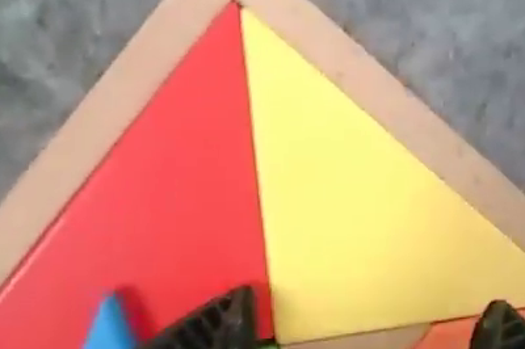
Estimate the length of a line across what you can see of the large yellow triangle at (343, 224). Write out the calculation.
Actual span ~ 4.4 cm
Edge pixels: (273, 305), (409, 150)
Apparent span = sqrt((409 - 273)**2 + (305 - 150)**2) = 206 px
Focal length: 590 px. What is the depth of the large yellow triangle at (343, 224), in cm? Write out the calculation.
Depth = focal length * actual span / apparent span = 590 * 4.4 / 206 = 12.6 cm
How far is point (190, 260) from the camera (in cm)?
12.4
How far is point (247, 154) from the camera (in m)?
0.123
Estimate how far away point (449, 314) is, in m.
0.131
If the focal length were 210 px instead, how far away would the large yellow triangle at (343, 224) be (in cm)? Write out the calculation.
Depth = focal length * actual span / apparent span = 210 * 4.4 / 206 = 4.5 cm
